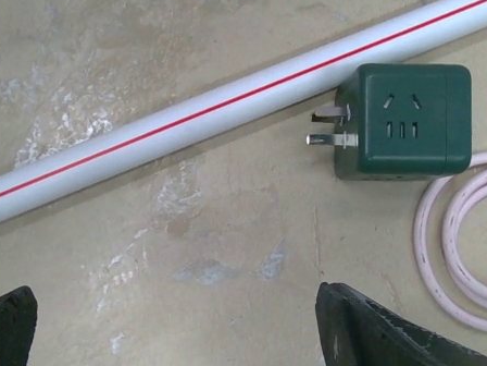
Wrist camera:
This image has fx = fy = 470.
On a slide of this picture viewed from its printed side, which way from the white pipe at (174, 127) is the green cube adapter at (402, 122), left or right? right
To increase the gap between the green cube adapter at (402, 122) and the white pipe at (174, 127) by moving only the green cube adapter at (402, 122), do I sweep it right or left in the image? right
